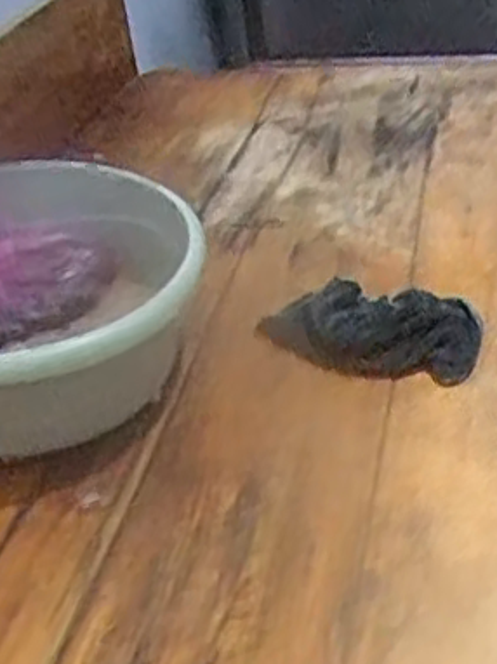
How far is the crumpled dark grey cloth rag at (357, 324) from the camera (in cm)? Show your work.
Edge pixels: (258, 321), (480, 353)
Physical span ~ 21.4 cm
Span in the image = sqrt((480 - 258)**2 + (353 - 321)**2) = 224 px
Focal length ~ 1000 px
Distance from the camera = focal length * physical span / span in the image = 1000 * 21.4 / 224 = 95.5 cm
